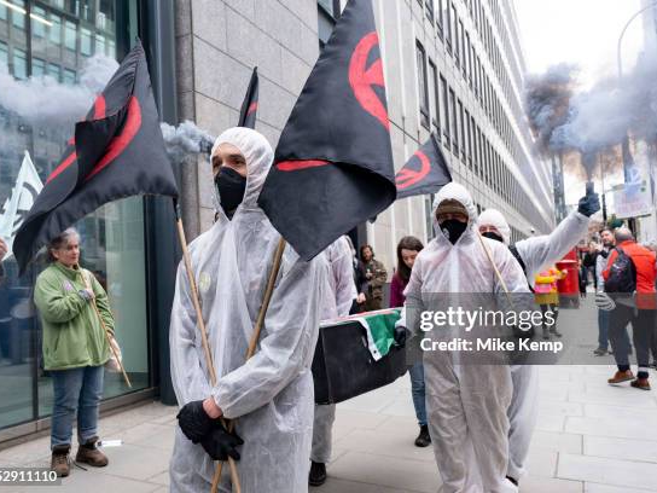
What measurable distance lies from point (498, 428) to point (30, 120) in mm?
5108

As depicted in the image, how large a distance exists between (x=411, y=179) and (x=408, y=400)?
2.81m

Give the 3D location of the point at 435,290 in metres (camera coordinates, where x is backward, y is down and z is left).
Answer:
(-3.60, 0.29, -0.70)

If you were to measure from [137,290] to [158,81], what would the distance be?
2548mm

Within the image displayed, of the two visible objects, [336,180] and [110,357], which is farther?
[110,357]

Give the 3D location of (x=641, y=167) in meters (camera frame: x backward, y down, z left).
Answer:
(-5.27, -0.76, -3.03)

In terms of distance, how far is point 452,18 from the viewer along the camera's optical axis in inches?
942

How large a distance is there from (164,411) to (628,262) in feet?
20.9

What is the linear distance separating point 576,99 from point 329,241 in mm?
4217

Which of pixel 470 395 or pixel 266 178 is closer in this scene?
pixel 266 178

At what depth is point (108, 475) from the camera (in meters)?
4.43

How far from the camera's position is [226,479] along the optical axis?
81.8 inches

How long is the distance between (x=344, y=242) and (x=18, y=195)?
2618mm

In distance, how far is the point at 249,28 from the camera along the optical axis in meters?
8.17

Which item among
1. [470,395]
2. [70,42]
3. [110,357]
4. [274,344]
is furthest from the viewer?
[70,42]

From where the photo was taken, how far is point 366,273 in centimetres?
933

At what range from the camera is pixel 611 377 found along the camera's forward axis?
7.89 metres

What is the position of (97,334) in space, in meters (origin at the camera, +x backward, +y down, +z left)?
(-4.71, 0.74, 1.96)

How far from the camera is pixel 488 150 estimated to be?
100 feet

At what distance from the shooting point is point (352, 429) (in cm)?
552

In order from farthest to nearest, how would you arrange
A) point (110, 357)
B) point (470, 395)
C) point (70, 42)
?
point (70, 42) > point (110, 357) > point (470, 395)

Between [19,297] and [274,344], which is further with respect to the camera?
[19,297]

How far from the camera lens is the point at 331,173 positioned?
2164 mm
